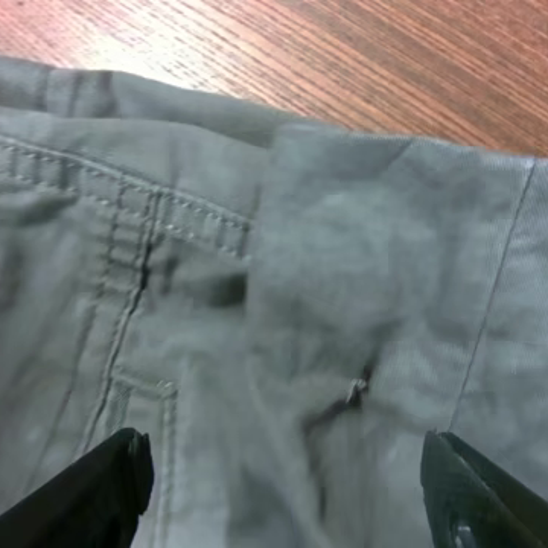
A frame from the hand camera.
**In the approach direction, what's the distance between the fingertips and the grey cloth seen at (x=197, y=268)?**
Along the tool axis, the grey cloth sits beyond the tool tip by 7.1 centimetres.

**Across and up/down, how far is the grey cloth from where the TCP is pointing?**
Relative to where the gripper currently aims, the grey cloth lies 2.8 centimetres left and 0.7 centimetres up.

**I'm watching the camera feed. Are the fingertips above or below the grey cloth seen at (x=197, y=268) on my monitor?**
In the image, the fingertips are below the grey cloth seen at (x=197, y=268).

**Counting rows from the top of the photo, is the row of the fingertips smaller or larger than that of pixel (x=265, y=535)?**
The row number is smaller for the fingertips.

